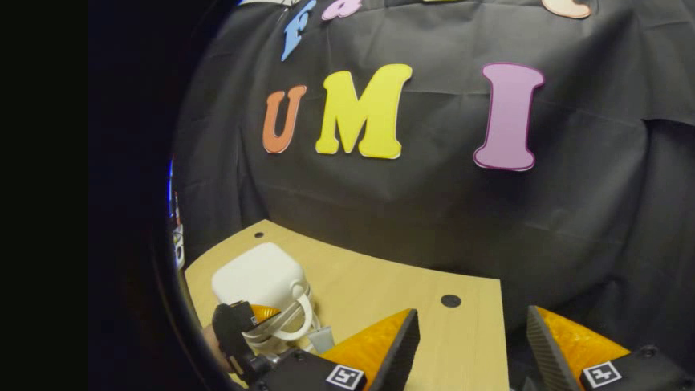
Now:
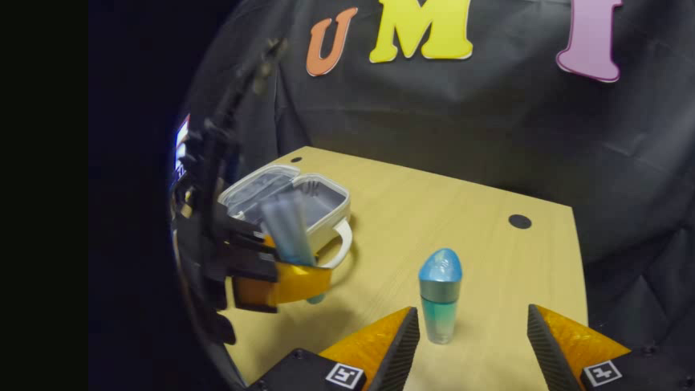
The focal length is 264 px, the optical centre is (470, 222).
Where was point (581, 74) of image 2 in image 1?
[496, 167]
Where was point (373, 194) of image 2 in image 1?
[328, 279]
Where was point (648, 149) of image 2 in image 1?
[567, 223]
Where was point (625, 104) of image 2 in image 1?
[544, 183]
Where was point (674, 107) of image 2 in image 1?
[591, 181]
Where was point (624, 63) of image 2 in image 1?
[542, 147]
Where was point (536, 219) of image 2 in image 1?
[465, 297]
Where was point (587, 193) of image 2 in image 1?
[511, 267]
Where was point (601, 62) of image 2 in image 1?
[517, 152]
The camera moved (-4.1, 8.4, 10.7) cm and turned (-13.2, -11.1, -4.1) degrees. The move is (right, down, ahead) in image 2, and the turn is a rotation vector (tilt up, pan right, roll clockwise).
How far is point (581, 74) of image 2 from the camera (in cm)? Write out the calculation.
Same point in image 1: (496, 167)
Lens distortion: too large to triangulate
Depth by eye: about 50.0 cm
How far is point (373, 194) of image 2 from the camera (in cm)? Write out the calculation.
Same point in image 1: (328, 279)
Lens distortion: too large to triangulate
Depth by eye: about 64.1 cm
